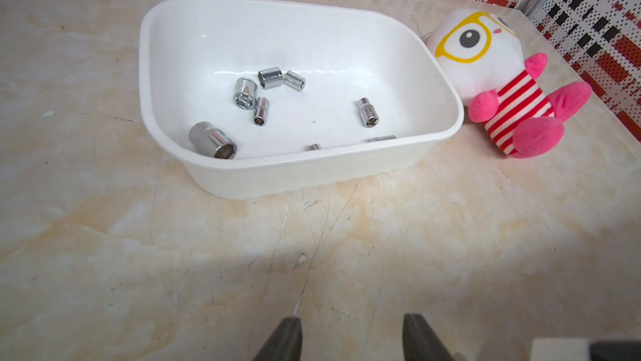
Which side of the frame, right or left, holds the shallow white plastic storage box located at (211,40)?
[a] right
[b] left
[b]
Nudge the plush doll located at (474,46) a little rightward in the picture: are the short socket located at (245,87) and the plush doll located at (474,46) then closer together or further apart?
[a] closer together
[b] further apart
[b]
Were the wrist camera rolled upside down about its lens axis, would the plush doll located at (474,46) show up to the right or left of the short socket located at (245,87)?
[a] left
[b] right
[a]
